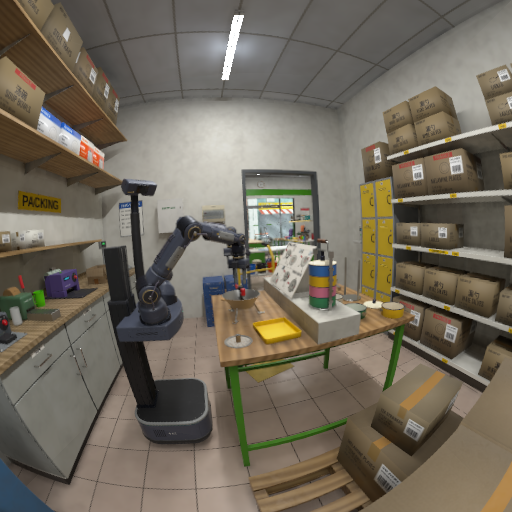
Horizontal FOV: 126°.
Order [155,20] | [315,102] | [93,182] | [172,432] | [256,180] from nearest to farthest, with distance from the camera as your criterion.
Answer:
[172,432], [155,20], [93,182], [315,102], [256,180]

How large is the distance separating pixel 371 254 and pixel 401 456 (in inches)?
93.65

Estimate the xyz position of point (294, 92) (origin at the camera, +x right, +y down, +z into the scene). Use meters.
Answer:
(0.600, -2.549, 2.978)

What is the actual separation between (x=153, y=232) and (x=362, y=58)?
369.0 centimetres

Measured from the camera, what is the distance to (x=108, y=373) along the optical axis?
150.9 centimetres

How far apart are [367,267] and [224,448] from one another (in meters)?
2.48

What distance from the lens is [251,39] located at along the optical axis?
1.76m

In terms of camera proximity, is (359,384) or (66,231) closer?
(359,384)

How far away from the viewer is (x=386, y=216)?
2263mm

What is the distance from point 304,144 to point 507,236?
3160 mm

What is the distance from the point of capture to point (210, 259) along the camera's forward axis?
10.897ft

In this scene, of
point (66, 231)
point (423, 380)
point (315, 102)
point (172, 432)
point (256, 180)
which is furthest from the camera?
point (256, 180)

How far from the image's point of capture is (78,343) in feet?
3.86

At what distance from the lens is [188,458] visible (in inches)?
38.54

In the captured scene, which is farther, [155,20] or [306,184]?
[306,184]

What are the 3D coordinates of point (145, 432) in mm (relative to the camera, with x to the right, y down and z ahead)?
(-674, 1077, 1020)

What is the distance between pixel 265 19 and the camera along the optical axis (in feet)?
4.73

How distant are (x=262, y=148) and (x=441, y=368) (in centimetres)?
360.2

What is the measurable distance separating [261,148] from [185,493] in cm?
388.5

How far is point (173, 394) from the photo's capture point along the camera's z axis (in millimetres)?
1298

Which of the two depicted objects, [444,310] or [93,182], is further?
[93,182]

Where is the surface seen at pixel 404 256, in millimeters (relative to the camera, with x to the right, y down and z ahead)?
(1660, 6, 2240)

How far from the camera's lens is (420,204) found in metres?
2.11
